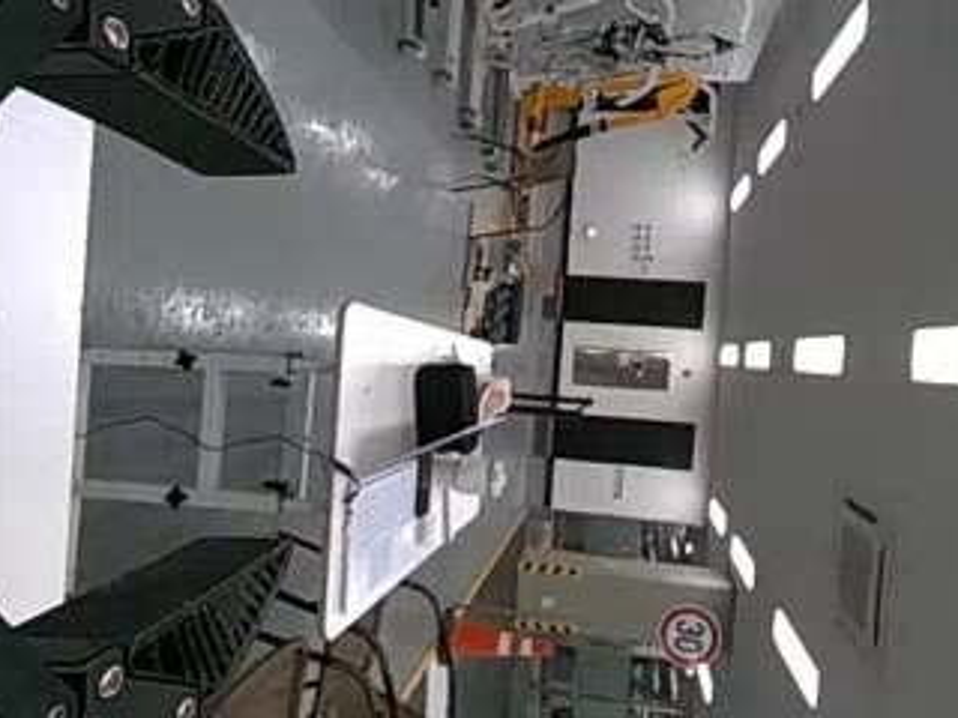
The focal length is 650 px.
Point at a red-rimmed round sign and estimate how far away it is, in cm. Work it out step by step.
Location: (690, 635)
Edges: (690, 605), (690, 668)
Apparent size = 668 - 605 = 63 px
Actual size ≈ 46.7 cm
Depth = focal length × actual size / apparent size = 650 × 46.7 / 63 = 481.8 cm
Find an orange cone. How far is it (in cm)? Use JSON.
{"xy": [480, 641], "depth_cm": 456.4}
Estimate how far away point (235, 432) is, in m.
2.02
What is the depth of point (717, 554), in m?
8.97
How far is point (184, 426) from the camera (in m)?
1.78
